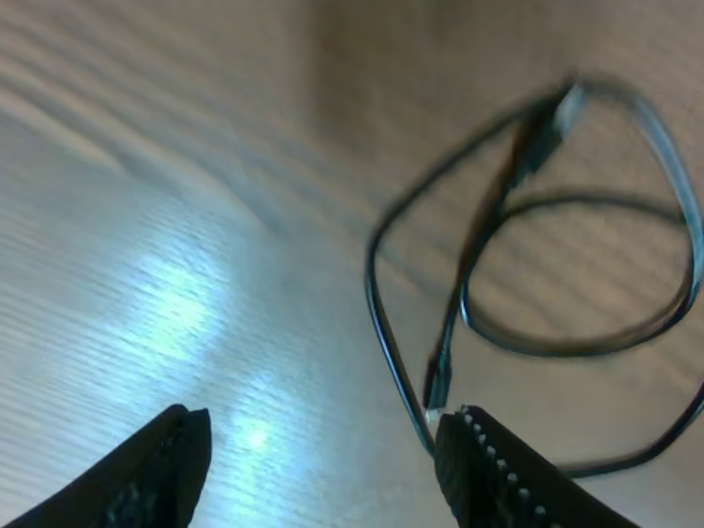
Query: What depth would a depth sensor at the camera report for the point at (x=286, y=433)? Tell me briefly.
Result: It's roughly 0.237 m from the lens.
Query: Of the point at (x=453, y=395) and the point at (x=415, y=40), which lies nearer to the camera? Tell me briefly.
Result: The point at (x=415, y=40), I think.
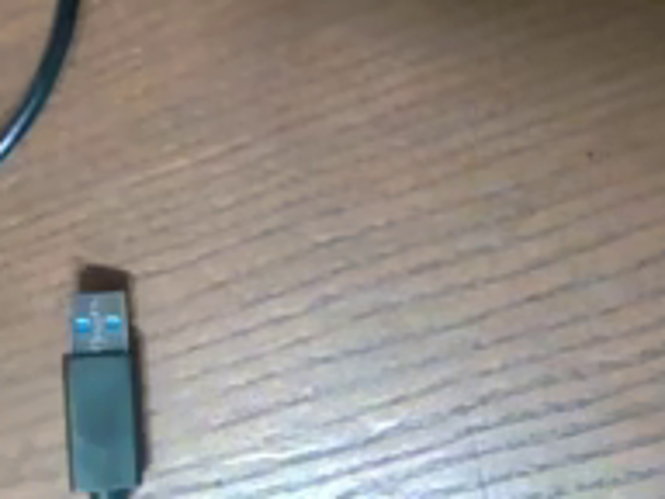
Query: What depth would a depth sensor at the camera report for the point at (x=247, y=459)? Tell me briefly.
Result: It's roughly 0.231 m from the lens.
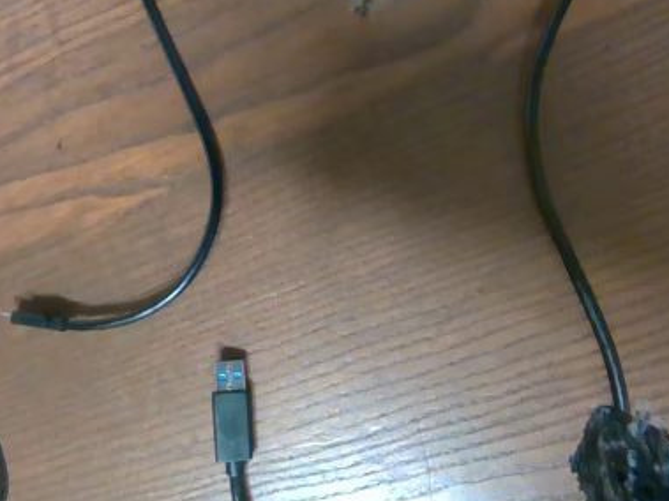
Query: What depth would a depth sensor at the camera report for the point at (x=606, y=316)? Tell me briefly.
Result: It's roughly 0.212 m from the lens.
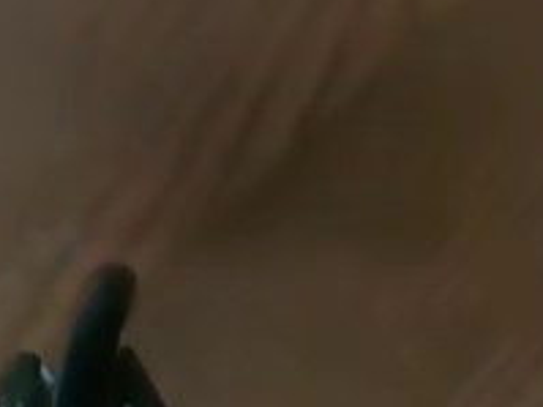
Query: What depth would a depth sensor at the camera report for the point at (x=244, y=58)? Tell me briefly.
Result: It's roughly 0.432 m from the lens.
